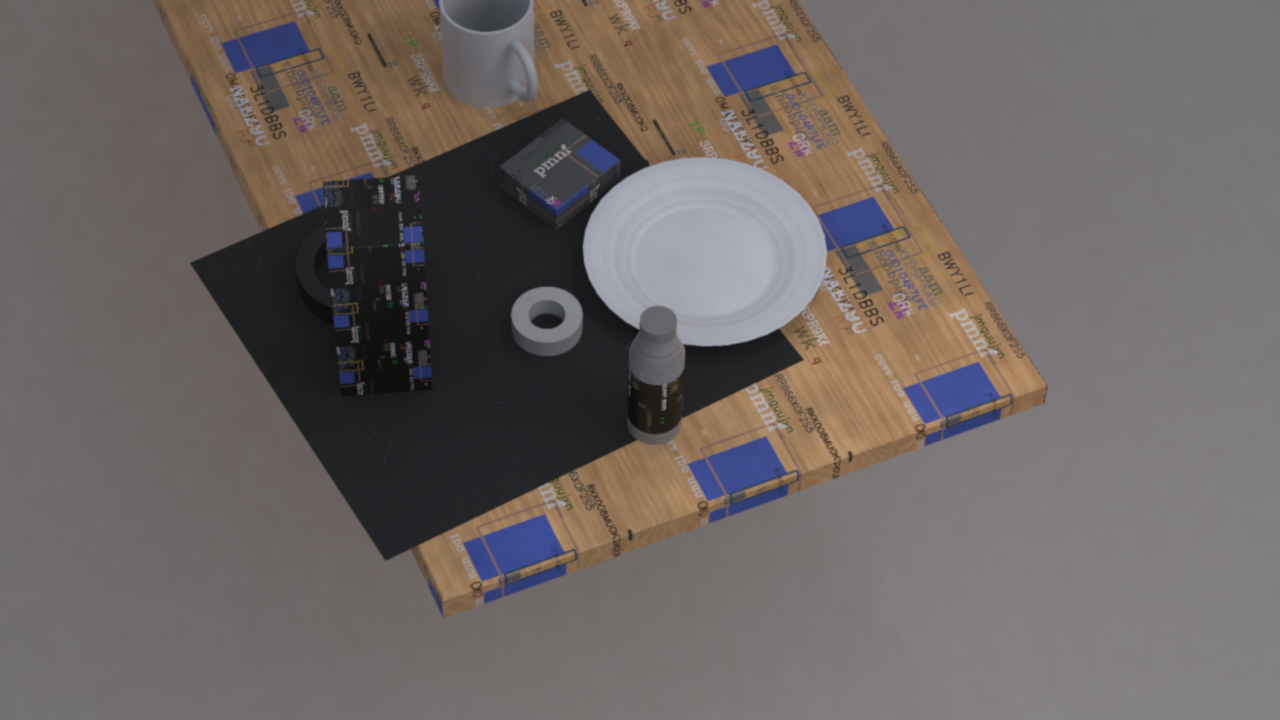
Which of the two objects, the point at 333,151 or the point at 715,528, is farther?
the point at 715,528

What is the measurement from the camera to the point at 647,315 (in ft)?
7.900

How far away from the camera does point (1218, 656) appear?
10.251ft

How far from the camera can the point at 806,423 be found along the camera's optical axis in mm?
2520

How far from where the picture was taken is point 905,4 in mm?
3687

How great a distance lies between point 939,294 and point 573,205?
0.331 m

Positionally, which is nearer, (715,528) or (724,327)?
(724,327)

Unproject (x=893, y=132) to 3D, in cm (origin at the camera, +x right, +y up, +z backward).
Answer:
(30.2, 27.1, -355.9)

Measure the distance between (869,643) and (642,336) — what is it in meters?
0.819

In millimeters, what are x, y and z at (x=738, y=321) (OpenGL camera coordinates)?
(85, 33, -2571)

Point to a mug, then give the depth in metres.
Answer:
(488,51), 2.670 metres

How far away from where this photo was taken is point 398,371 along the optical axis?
2507 millimetres

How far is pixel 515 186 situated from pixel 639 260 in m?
0.132

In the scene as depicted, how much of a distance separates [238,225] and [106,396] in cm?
27.8

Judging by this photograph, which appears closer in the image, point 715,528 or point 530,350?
point 530,350

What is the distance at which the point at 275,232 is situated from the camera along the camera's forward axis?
263.5 cm

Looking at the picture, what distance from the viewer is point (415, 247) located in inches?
93.69

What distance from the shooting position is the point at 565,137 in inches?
105.16
